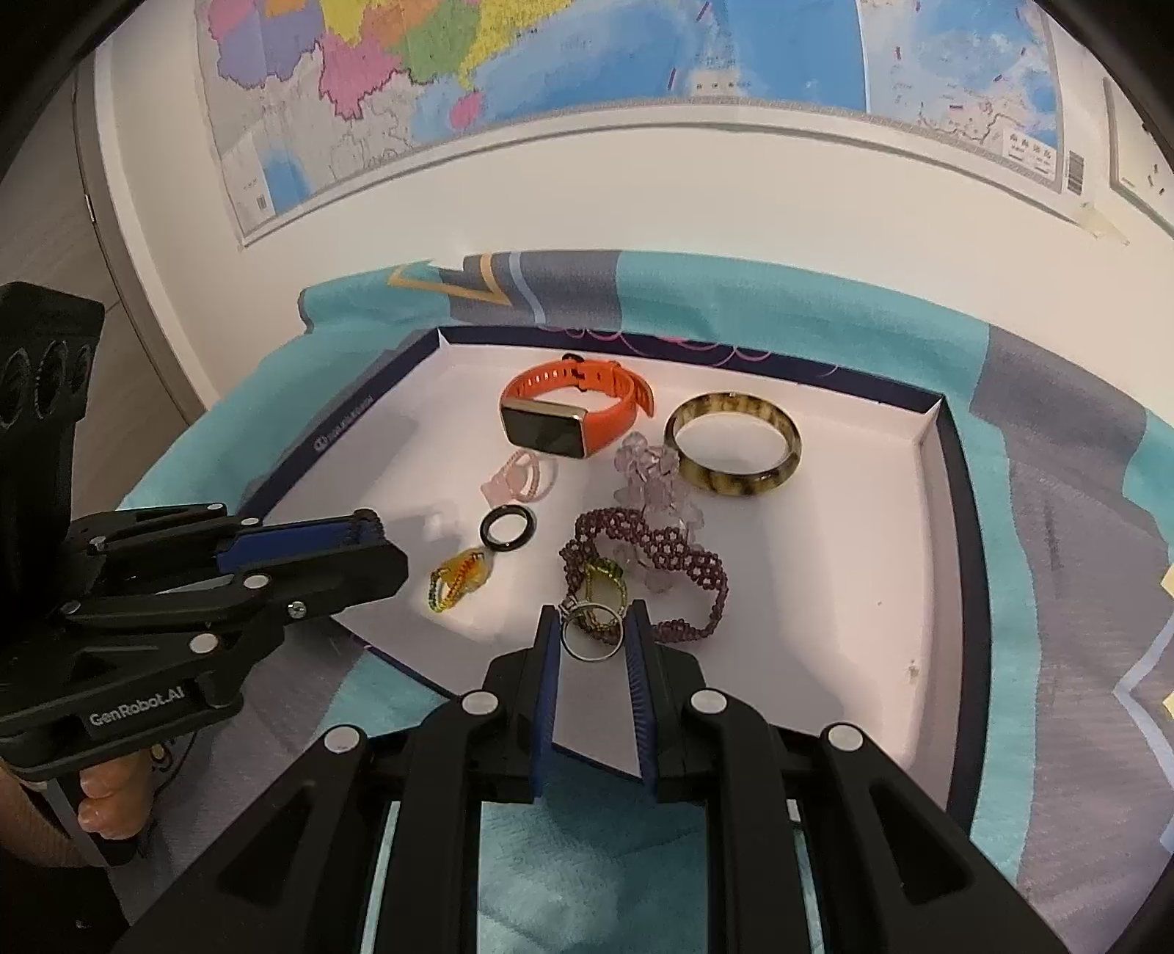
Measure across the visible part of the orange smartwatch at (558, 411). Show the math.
True span ≈ 7.0 cm
Opposite edges: (505, 432), (644, 380)
Span in pixels = √((644 - 505)² + (432 - 380)²) = 148 px
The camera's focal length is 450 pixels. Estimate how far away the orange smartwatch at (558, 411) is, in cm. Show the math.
Depth = focal length · true span / span in pixels = 450 · 7.0 / 148 = 21.3 cm
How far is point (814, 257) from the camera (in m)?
0.224
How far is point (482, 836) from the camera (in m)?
0.104
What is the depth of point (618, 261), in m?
0.275
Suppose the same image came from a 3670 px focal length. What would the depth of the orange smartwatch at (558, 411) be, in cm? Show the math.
Depth = focal length · true span / span in pixels = 3670 · 7.0 / 148 = 173.6 cm
